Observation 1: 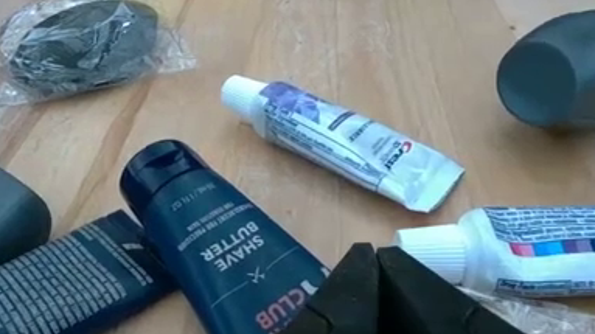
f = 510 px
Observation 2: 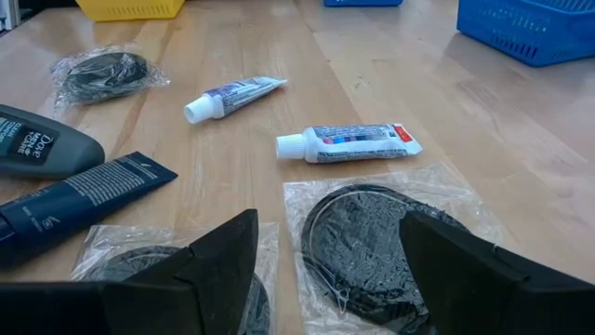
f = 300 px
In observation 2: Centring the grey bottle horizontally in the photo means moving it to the right.
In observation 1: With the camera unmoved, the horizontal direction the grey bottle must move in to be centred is left.
